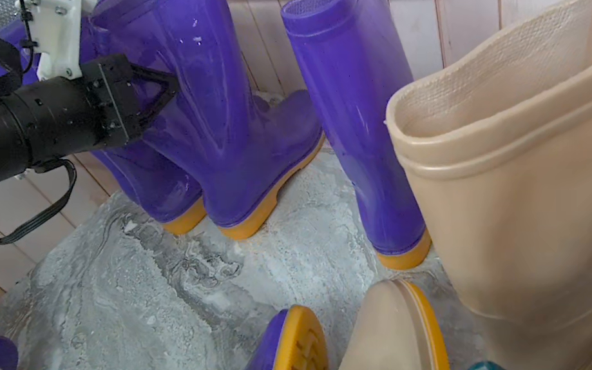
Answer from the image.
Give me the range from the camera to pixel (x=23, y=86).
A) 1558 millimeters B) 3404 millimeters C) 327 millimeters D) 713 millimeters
C
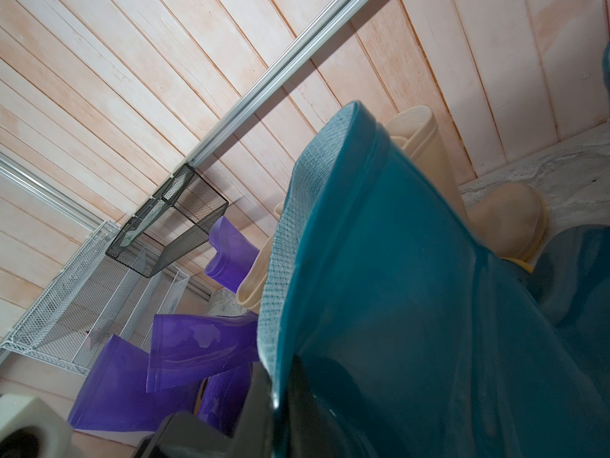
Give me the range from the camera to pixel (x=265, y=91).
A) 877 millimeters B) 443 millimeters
B
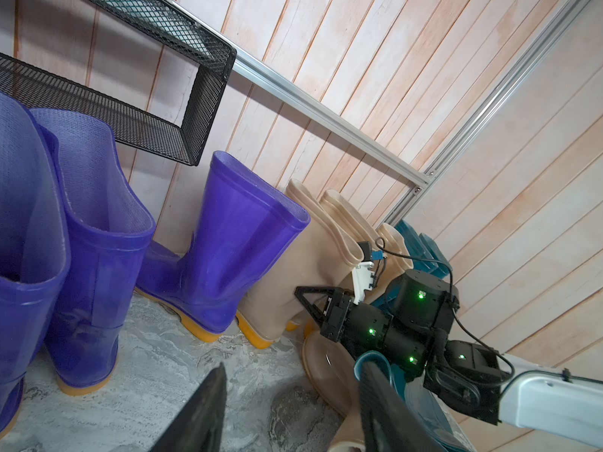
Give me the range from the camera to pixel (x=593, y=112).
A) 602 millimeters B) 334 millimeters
A
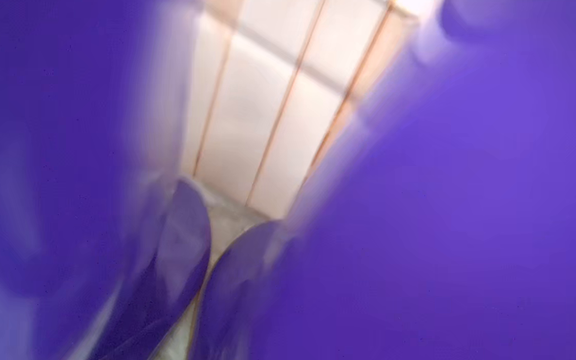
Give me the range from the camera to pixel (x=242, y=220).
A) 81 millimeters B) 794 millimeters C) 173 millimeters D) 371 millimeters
D
